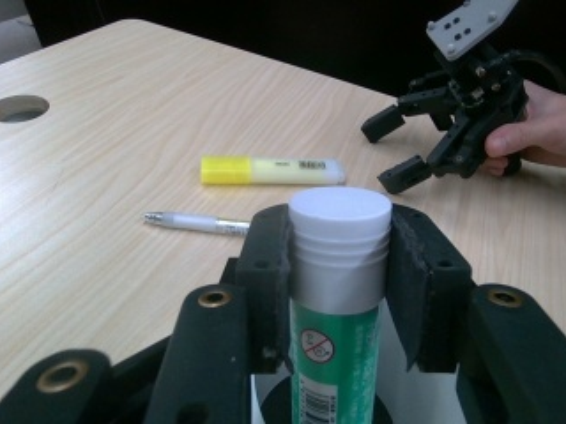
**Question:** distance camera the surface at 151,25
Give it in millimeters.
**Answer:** roughly 540 millimeters

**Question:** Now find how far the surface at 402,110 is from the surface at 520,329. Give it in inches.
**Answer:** roughly 13.5 inches

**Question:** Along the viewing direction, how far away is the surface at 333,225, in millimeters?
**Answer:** roughly 88 millimeters

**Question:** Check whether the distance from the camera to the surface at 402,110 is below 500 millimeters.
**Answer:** yes

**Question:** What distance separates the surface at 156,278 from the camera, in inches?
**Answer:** roughly 10.0 inches

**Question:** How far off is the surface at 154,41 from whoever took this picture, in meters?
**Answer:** roughly 0.505 meters

